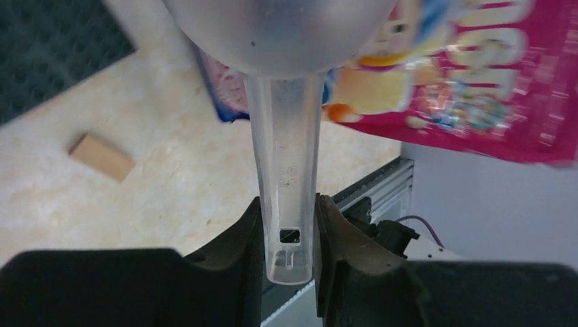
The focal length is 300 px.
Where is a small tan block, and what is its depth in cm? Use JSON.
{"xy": [90, 151], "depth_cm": 26.5}
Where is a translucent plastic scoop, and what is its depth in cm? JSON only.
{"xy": [283, 65], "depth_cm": 7.2}
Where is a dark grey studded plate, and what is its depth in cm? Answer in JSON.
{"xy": [63, 39], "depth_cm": 23.6}
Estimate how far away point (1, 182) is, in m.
0.237
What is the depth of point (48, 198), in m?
0.260
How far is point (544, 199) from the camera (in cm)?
60.6
